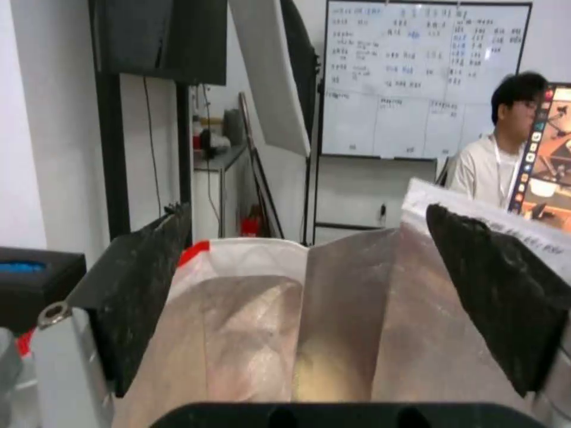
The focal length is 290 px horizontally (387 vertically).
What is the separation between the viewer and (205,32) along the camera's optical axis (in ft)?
3.824

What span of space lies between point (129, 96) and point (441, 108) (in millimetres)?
2610

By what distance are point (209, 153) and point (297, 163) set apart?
3.910 ft

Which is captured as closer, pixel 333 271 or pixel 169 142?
pixel 333 271

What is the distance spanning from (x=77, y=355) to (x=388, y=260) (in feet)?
0.800

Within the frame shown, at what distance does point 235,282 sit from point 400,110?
2.713 meters

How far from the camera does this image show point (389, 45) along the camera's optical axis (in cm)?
249.8

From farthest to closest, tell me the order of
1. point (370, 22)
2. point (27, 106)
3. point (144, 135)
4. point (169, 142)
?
point (370, 22) > point (169, 142) > point (144, 135) > point (27, 106)

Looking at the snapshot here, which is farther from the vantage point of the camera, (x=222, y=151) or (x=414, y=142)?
(x=414, y=142)

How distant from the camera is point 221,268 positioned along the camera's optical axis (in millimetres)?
259

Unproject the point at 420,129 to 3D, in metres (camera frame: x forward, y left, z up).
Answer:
(2.683, -1.244, 0.602)

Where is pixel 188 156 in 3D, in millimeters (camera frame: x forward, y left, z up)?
(1322, 452, 206)

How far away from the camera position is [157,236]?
0.315 feet

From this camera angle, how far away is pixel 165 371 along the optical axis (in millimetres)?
236

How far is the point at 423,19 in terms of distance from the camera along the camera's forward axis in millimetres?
2466

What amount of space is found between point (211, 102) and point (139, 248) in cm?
292.8

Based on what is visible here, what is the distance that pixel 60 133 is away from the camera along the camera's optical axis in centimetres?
69.3

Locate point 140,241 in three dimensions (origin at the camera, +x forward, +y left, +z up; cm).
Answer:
(9.1, 4.6, -0.6)

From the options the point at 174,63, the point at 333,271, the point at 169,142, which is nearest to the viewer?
the point at 333,271

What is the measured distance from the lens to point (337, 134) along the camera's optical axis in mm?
2652

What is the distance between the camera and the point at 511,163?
1.638 m

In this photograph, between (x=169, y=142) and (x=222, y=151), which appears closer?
(x=169, y=142)

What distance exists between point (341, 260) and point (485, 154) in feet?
5.942
